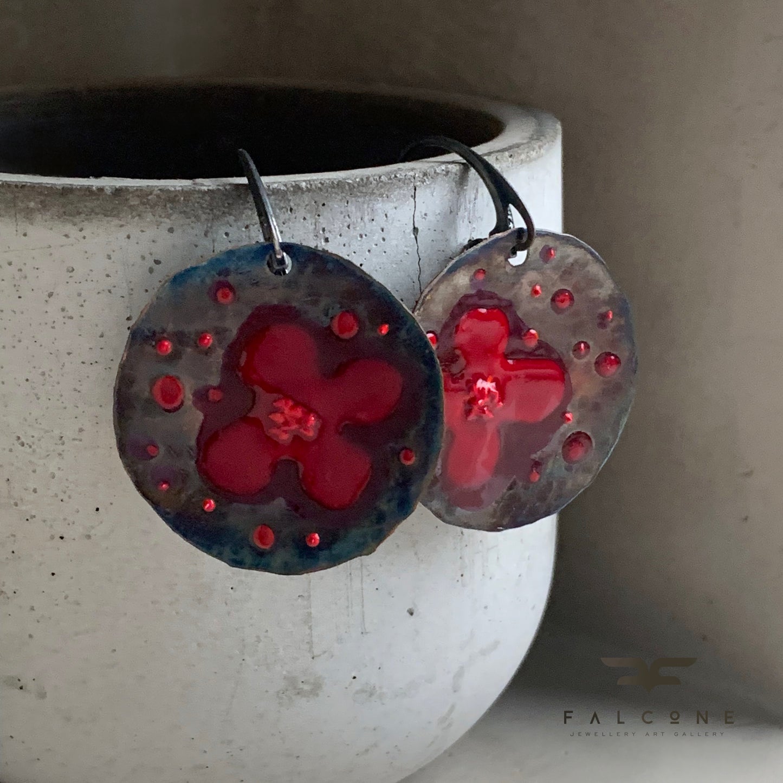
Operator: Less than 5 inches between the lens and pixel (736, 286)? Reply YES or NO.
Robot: NO
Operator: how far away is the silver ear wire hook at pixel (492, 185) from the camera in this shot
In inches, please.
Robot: 7 inches, roughly.
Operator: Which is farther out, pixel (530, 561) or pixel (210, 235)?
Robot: Pixel (530, 561) is deeper.
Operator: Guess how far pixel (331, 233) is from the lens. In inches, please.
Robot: Around 7 inches.
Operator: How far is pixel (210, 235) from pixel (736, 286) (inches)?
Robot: About 4 inches, straight-line.
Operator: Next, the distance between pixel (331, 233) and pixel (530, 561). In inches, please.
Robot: Straight line: 2 inches.
